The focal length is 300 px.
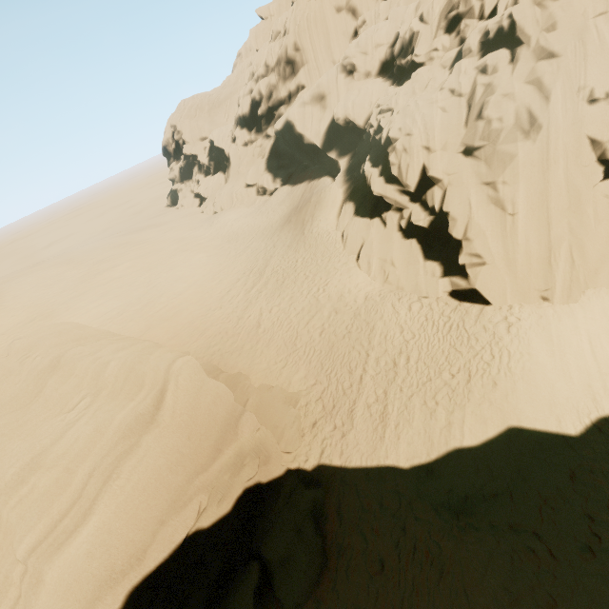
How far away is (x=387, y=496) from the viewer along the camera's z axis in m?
8.93

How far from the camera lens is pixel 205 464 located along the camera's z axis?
27.9 feet

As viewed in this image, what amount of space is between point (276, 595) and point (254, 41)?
5597cm

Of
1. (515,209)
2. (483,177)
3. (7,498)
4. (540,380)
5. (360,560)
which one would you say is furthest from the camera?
(483,177)

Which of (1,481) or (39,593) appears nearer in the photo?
(39,593)

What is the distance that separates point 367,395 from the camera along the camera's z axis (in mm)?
11445

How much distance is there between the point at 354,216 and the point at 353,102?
10.3 metres

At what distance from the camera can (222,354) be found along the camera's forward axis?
1515cm

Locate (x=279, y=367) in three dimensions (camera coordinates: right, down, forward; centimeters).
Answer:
(-116, 292, 1404)

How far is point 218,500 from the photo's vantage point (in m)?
8.41

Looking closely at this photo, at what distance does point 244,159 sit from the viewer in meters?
41.0

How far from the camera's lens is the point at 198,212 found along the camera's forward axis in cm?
4638

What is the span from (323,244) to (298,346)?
324 inches

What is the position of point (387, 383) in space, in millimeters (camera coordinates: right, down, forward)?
(3130, 2951, 11445)

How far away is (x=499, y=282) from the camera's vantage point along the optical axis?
37.9 ft

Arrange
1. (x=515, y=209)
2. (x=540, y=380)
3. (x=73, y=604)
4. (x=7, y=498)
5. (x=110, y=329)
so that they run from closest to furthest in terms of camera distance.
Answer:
(x=73, y=604)
(x=7, y=498)
(x=540, y=380)
(x=515, y=209)
(x=110, y=329)

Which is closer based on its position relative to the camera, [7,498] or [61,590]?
[61,590]

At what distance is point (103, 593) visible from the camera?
5.99 metres

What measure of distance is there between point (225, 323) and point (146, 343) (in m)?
6.90

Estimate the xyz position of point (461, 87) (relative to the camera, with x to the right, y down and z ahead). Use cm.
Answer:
(784, -1082, 1516)

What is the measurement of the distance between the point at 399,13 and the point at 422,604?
35.0 m

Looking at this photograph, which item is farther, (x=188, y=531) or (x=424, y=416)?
(x=424, y=416)

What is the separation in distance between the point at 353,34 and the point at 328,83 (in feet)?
36.0
